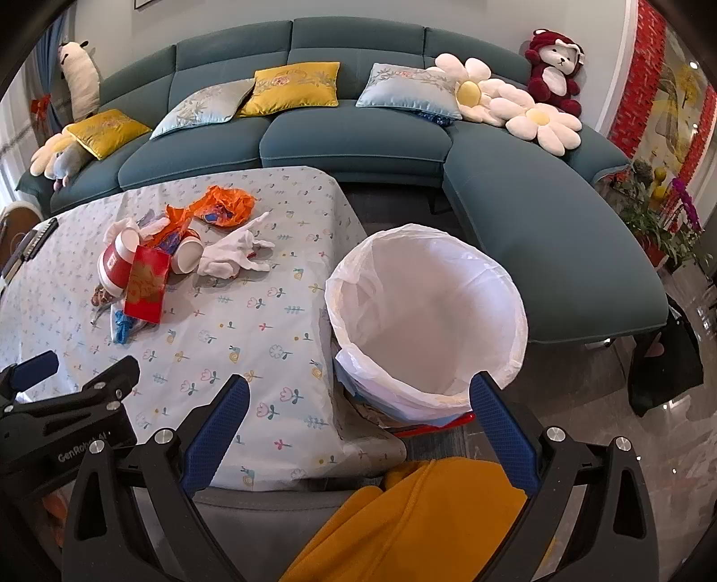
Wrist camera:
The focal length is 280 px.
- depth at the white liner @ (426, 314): 49.1 centimetres
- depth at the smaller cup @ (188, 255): 34.0 centimetres
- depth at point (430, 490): 18.0 centimetres
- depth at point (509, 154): 81.0 centimetres
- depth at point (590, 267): 50.6 centimetres
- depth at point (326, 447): 24.4 centimetres
